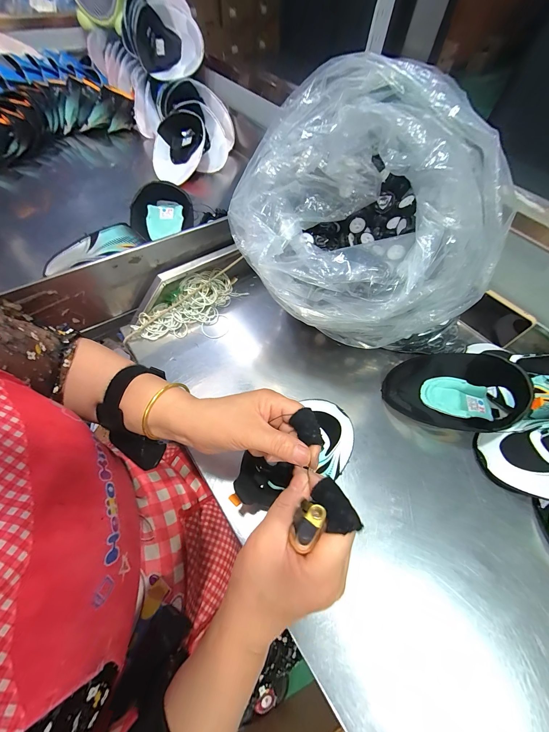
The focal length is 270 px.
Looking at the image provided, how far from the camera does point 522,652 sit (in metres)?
0.283

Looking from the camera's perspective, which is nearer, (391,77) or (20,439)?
(20,439)

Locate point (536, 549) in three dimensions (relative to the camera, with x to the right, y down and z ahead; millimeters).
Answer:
(313, 220, 328)

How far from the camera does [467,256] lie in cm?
27.5

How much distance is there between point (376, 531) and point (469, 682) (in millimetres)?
148

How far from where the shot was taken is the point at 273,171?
0.329m

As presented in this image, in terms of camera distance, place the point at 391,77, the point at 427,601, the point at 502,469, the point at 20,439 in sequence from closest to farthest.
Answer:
the point at 20,439, the point at 391,77, the point at 427,601, the point at 502,469

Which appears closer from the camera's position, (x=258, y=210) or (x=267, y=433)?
(x=267, y=433)

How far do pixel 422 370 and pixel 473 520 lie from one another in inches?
7.96

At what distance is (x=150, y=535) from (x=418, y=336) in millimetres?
457

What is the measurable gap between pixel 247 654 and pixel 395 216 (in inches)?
18.59

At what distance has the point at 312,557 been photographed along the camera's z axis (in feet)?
0.598

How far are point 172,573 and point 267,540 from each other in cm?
18.9

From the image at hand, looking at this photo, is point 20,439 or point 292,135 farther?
point 292,135

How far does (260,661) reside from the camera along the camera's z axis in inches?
7.56

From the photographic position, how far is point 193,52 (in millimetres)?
710

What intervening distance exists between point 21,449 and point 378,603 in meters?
0.370

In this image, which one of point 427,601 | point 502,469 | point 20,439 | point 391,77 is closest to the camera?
point 20,439

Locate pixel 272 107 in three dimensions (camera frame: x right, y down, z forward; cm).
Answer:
(-0.4, -60.7, 64.5)

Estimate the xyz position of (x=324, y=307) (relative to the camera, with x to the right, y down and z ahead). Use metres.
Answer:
(0.058, -0.068, 0.318)

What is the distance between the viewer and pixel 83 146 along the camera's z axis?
2.714 ft

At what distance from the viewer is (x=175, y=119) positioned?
71.7 centimetres

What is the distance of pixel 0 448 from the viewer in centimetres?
17.7
